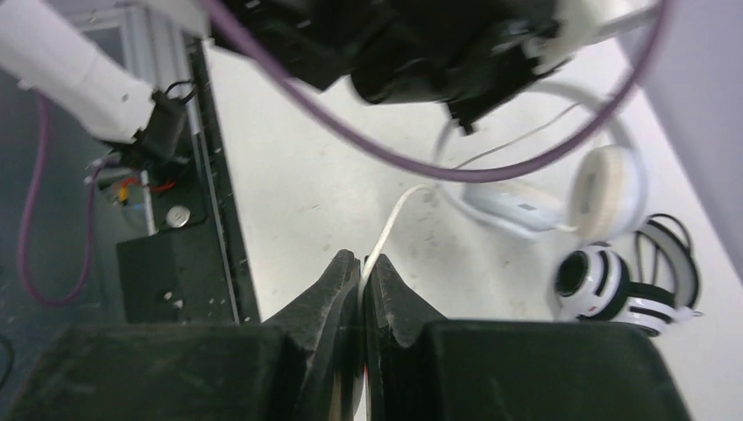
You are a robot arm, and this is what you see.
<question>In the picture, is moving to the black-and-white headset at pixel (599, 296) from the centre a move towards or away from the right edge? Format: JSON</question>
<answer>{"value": "towards"}</answer>
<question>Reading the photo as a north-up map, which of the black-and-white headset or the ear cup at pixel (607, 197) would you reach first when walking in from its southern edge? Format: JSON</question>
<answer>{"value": "the black-and-white headset"}</answer>
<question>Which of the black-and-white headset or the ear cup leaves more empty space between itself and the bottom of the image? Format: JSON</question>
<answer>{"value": "the ear cup"}</answer>
